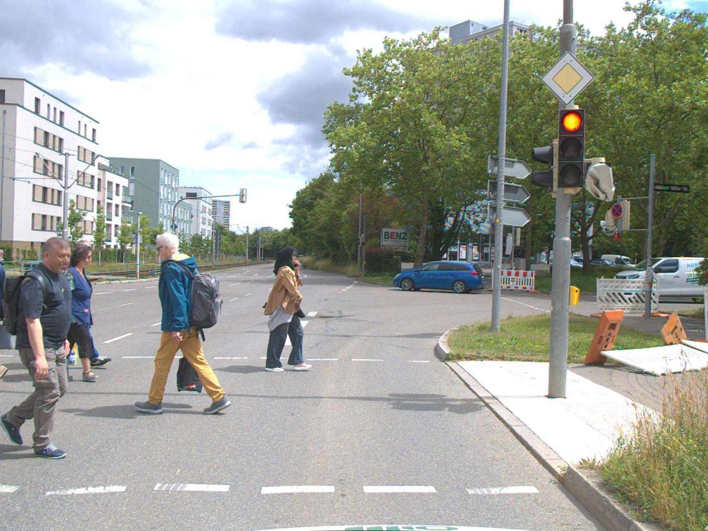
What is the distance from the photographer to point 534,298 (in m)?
30.0

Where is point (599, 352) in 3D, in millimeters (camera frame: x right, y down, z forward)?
(3672, 1241, 10637)

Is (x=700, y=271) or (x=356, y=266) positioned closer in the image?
(x=700, y=271)

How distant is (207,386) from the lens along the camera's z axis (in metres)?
7.39

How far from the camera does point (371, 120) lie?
46.3m

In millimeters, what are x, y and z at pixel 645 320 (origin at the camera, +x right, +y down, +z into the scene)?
(7618, 1364, 18564)

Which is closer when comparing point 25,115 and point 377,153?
point 377,153

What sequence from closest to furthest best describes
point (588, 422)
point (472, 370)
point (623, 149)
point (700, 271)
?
point (588, 422) → point (472, 370) → point (700, 271) → point (623, 149)

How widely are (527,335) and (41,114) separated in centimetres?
7476

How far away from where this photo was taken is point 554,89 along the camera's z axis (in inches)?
309

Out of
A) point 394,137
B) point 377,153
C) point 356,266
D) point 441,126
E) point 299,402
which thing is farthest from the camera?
point 356,266

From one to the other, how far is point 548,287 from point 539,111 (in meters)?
8.85

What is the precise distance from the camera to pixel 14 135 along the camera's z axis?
7047cm

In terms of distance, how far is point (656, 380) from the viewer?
9336 millimetres

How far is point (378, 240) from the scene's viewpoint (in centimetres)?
5578

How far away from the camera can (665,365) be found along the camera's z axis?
400 inches

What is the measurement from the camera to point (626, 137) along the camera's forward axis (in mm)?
37080

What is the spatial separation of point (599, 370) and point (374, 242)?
45557mm

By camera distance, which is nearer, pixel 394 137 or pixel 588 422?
pixel 588 422

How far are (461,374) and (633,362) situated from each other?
2.64m

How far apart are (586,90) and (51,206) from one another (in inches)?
3183

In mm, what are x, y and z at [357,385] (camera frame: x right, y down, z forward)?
(43, 1416, 8869)

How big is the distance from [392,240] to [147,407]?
159 feet
